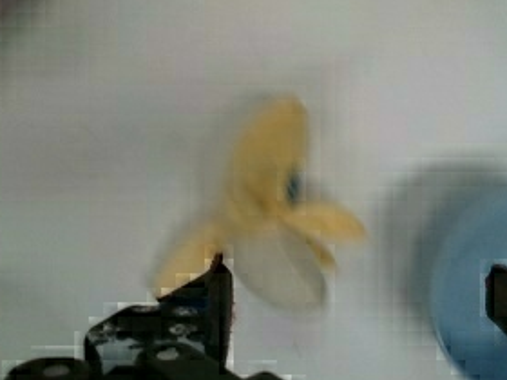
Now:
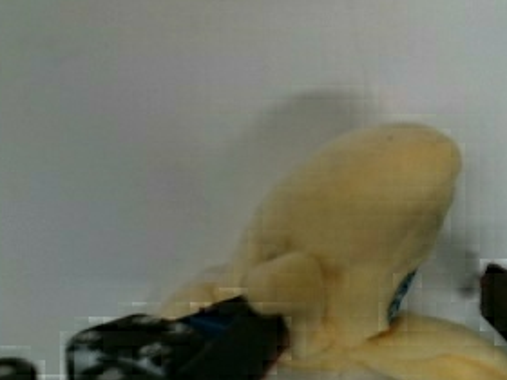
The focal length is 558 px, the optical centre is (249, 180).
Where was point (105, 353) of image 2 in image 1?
on the gripper
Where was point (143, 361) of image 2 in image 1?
on the gripper
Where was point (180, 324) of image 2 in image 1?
on the gripper
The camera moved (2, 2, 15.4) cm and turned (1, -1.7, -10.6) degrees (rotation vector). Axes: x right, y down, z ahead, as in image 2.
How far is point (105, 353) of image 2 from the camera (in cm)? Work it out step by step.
Same point in image 1: it moves with the camera, so can't triangulate
Depth by eye ≈ 10.2 cm
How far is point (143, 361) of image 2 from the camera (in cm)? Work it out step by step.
Same point in image 1: it moves with the camera, so can't triangulate
Depth by eye ≈ 10.1 cm
